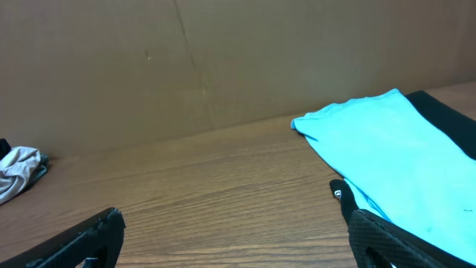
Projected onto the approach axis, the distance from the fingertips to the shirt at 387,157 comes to 254 millimetres.
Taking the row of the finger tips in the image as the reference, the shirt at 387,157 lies above it.
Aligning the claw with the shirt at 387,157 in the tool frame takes 234 millimetres right and 118 millimetres down.
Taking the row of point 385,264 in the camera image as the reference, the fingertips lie above it.
